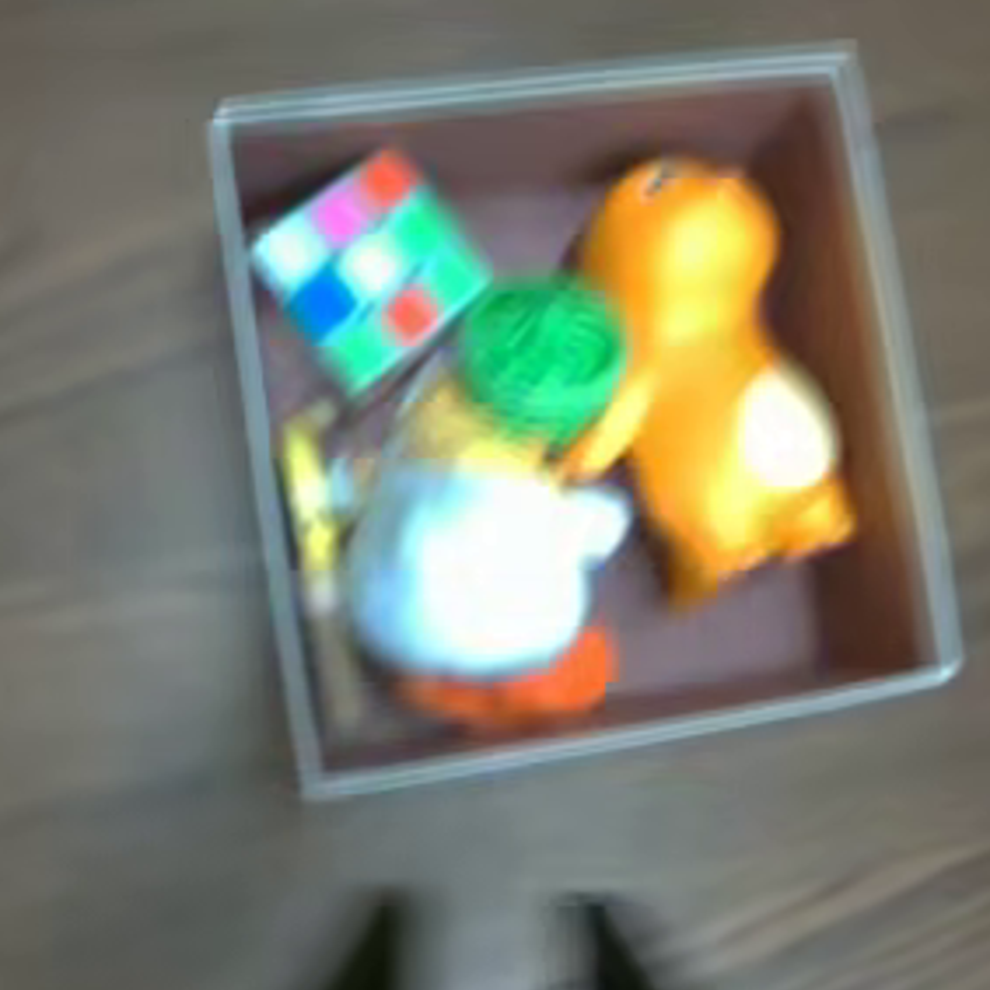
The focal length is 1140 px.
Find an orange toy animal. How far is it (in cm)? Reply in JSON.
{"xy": [722, 425], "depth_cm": 34.9}
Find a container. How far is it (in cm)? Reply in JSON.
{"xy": [823, 634], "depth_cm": 41.7}
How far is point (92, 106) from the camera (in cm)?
39.9
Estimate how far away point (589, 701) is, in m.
0.374
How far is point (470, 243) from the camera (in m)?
0.410
